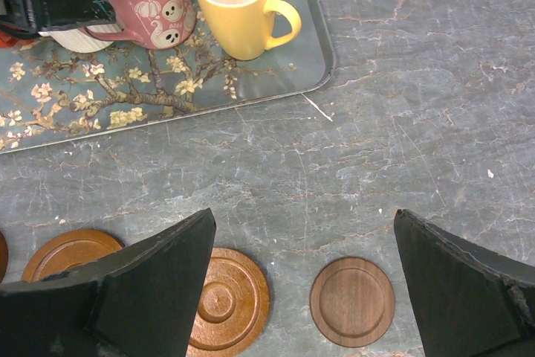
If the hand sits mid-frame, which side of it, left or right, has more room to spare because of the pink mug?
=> Right
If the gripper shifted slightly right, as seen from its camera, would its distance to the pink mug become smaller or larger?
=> Larger
